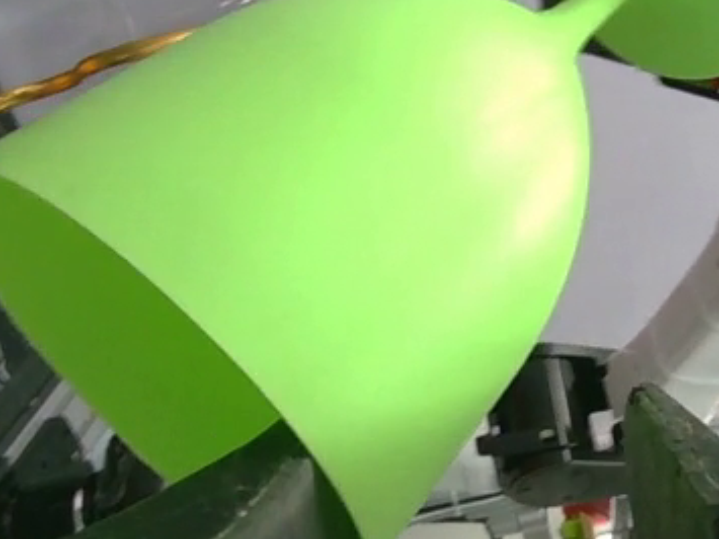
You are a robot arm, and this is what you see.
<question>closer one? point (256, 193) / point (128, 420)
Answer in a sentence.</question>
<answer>I'd say point (256, 193).</answer>
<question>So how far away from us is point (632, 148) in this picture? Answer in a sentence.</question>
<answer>That's 76.6 centimeters.</answer>
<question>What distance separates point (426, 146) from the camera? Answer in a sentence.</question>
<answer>Its depth is about 12.7 centimeters.</answer>
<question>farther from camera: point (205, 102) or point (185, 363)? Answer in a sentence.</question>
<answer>I think point (185, 363).</answer>
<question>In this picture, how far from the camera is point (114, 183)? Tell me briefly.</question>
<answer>Somewhere near 11.3 centimeters.</answer>
